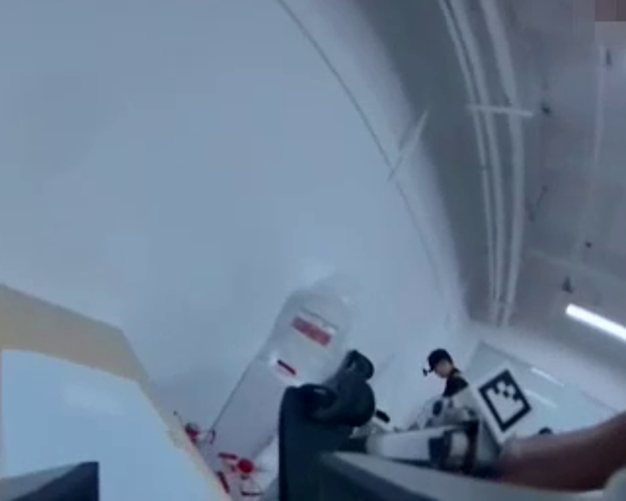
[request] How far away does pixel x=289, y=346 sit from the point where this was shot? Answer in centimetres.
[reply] 139.2 cm
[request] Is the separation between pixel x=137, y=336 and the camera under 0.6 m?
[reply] no
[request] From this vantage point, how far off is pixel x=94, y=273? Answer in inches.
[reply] 29.9 in
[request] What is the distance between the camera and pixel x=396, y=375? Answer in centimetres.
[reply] 280.7 cm
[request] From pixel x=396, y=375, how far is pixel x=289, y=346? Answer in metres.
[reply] 1.849 m
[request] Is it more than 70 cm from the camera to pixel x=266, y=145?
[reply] yes
